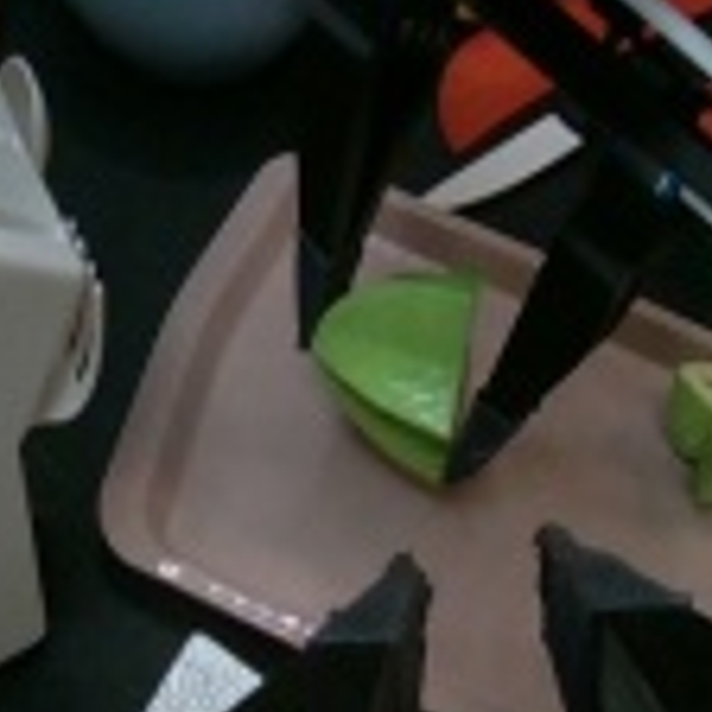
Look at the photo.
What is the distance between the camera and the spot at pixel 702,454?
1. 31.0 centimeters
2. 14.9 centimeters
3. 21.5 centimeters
1. 31.0 centimeters
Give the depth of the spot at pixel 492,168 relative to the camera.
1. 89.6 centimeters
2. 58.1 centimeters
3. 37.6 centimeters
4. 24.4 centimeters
3. 37.6 centimeters
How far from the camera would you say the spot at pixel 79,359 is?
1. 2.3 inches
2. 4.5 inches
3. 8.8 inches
3. 8.8 inches
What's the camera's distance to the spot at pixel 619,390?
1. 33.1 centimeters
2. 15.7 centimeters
1. 33.1 centimeters
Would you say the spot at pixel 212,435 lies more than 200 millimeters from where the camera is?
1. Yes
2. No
1. Yes
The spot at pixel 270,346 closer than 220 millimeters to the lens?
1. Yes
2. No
2. No
